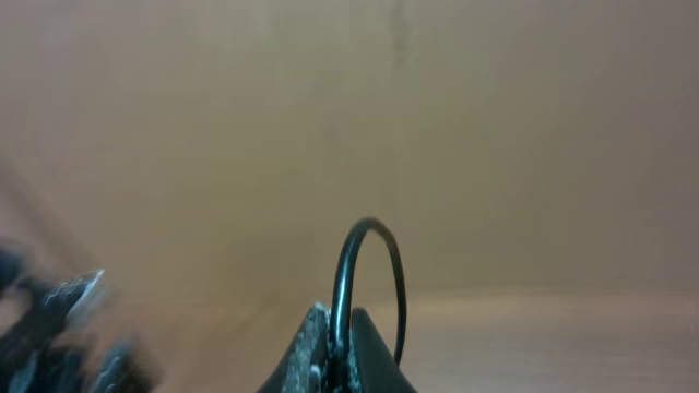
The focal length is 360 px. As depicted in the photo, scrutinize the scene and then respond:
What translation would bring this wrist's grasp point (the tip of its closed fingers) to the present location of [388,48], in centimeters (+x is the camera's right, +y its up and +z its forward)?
(5.9, 24.0, 40.1)

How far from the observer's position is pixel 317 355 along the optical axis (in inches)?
2.65

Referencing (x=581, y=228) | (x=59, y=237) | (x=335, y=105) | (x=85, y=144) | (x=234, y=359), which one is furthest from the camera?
(x=59, y=237)

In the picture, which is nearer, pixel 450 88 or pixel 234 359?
pixel 450 88

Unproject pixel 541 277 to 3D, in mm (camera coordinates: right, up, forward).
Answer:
(398, -170, 718)

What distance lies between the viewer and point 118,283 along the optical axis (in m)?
0.939

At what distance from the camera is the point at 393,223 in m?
0.691

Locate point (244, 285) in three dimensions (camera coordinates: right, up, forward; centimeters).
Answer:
(-24.9, -22.2, 86.5)

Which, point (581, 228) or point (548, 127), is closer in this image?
point (548, 127)

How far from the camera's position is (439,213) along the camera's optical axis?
2.169 ft

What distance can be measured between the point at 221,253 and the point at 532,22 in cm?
73.0

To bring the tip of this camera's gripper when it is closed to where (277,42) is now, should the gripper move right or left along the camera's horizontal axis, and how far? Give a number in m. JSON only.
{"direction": "left", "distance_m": 0.098}

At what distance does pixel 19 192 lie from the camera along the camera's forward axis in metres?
0.788

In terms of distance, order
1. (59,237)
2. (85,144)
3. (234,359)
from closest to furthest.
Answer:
(85,144)
(234,359)
(59,237)

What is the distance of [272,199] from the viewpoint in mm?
697

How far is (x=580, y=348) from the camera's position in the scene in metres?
0.609

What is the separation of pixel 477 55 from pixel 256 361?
0.719 meters

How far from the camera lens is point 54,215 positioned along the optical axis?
81.7 cm

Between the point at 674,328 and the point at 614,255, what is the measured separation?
0.138 meters

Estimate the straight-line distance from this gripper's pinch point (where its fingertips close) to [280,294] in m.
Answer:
0.812

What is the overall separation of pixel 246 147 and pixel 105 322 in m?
0.747

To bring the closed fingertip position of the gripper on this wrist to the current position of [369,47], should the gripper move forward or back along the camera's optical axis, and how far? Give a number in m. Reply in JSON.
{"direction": "forward", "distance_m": 0.404}

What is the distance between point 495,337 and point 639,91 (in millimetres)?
467

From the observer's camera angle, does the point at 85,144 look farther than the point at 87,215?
No

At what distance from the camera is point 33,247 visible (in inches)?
33.55

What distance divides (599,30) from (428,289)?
559 mm

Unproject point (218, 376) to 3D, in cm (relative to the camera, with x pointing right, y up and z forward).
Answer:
(-27.0, -38.6, 74.9)
